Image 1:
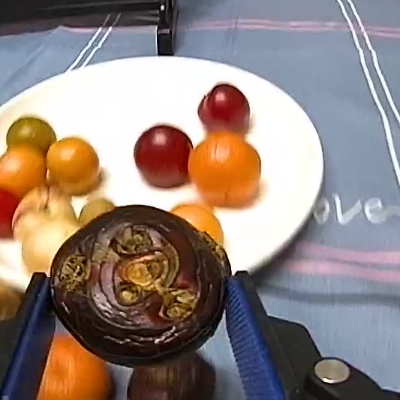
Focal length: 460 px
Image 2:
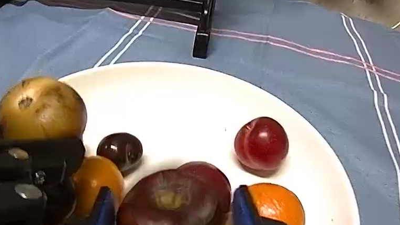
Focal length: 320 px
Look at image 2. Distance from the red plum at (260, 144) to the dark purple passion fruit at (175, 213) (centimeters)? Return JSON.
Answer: {"value_cm": 12.4}
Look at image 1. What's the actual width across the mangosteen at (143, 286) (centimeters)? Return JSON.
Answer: {"value_cm": 4.3}
